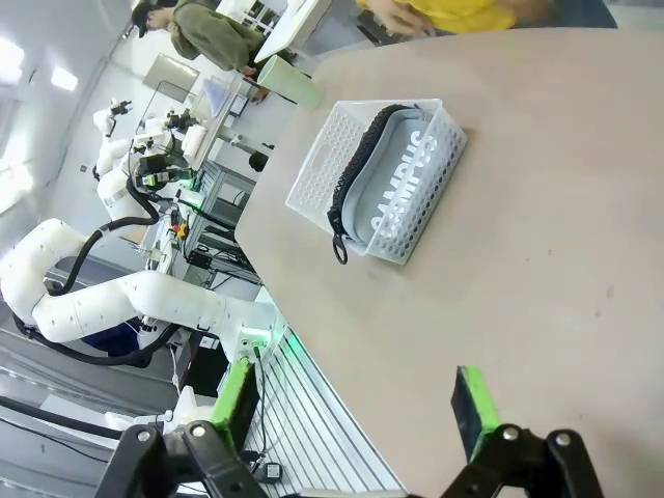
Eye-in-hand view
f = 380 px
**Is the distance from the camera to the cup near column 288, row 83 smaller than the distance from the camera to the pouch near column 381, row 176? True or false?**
False.

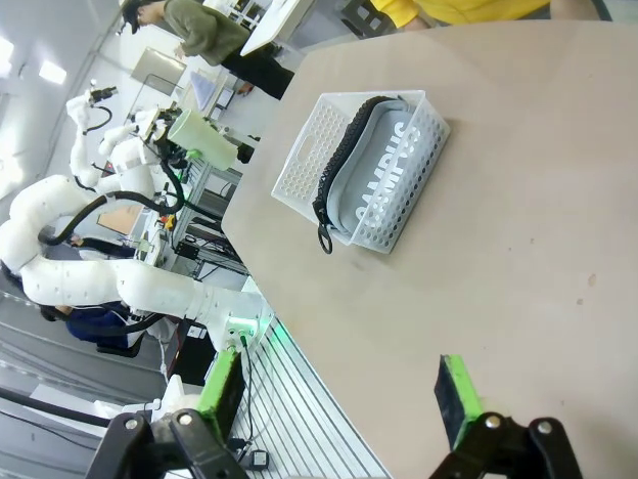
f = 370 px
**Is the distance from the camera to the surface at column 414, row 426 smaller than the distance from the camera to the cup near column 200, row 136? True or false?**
True.

